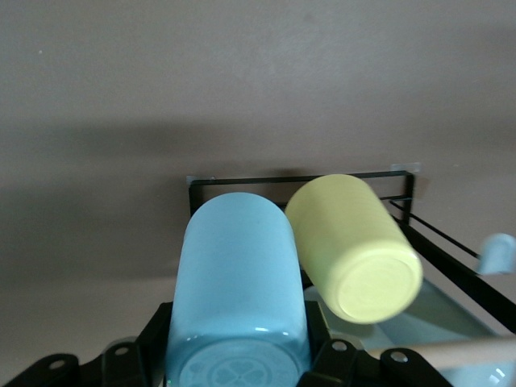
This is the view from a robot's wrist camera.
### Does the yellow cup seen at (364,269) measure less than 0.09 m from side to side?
yes

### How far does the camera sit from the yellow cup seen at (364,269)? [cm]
about 18.0 cm

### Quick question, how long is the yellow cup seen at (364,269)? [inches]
about 4.2 in

